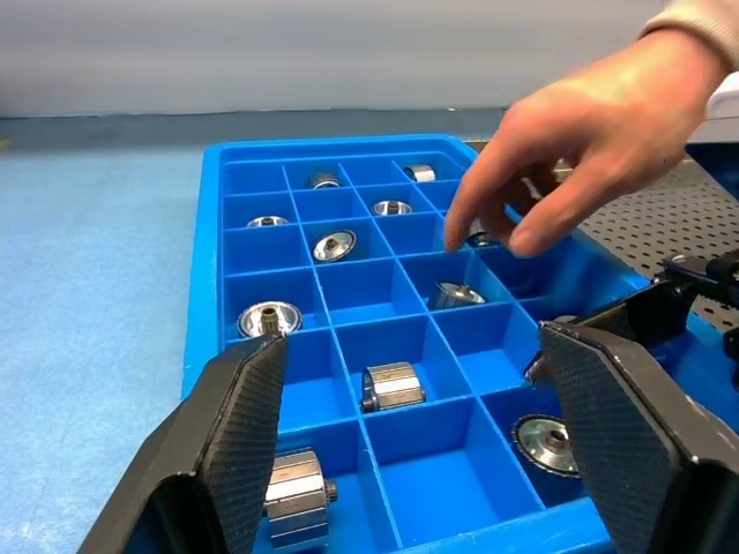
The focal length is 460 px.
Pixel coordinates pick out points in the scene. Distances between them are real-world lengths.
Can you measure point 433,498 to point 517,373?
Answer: About 9cm apart.
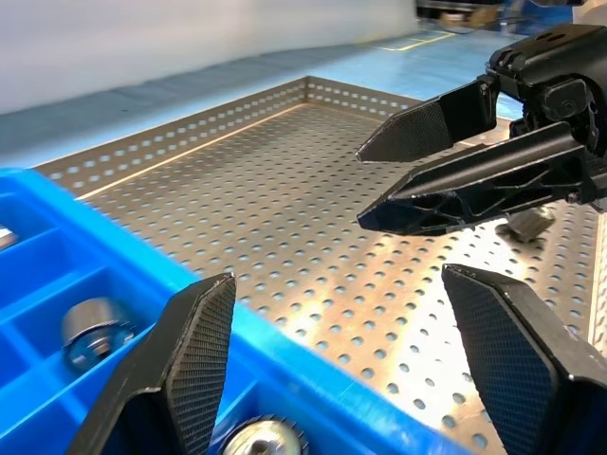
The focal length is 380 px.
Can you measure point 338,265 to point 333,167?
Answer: About 15cm apart.
